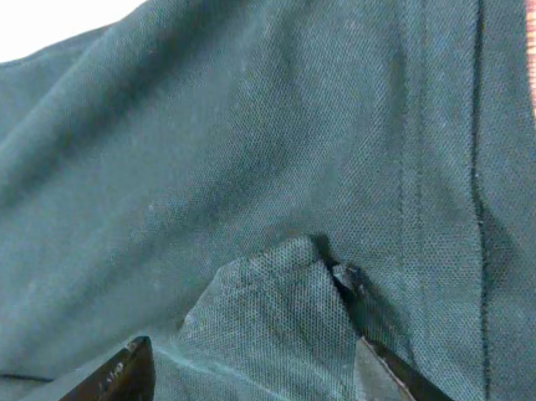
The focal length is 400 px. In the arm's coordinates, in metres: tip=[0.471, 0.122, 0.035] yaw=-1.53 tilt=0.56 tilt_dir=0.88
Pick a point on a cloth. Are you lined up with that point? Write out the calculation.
Cloth: at (276, 128)
Spot straight below the gripper: (313, 313)
Error right in the image ≈ -0.017 m
Error up in the image ≈ 0.060 m
Image right, in the arm's axes = (cos(yaw), sin(yaw)) = (cos(-1.53), sin(-1.53)) = (0.041, -0.999)
Image up, in the arm's axes = (-sin(yaw), cos(yaw)) = (0.999, 0.041)
Move = error right × image right + error up × image up = -0.017 × (0.041, -0.999) + 0.060 × (0.999, 0.041) = (0.059, 0.019) m
Goal = tip + move = (0.471, 0.122) + (0.059, 0.019) = (0.530, 0.141) m
Distance to move = √(0.059² + 0.019²) = 0.062 m
Lined up (within 0.02 m)? 0.062 ≥ 0.02, so no
